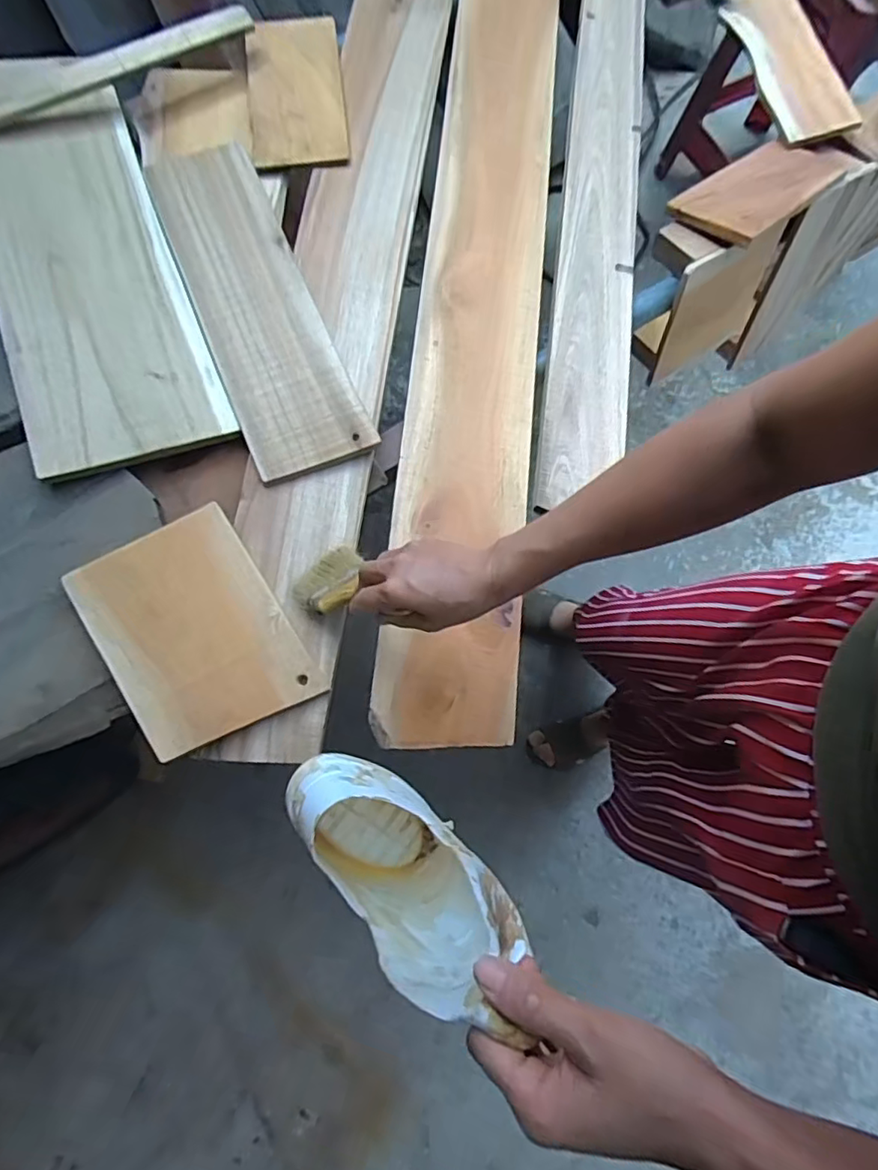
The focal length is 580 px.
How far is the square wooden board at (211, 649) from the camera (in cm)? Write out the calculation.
Opposite edges: (141, 537), (247, 727)
True span ≈ 23.1 cm
Span in pixels = sqrt((247 - 141)^2 + (727 - 537)^2) = 218 px
Depth = focal length * true span / span in pixels = 580 * 23.1 / 218 = 61.5 cm
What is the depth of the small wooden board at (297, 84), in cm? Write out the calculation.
Opposite edges: (290, 18), (302, 166)
True span ≈ 21.4 cm
Span in pixels = sqrt((302 - 290)^2 + (166 - 18)^2) = 148 px
Depth = focal length * true span / span in pixels = 580 * 21.4 / 148 = 83.9 cm
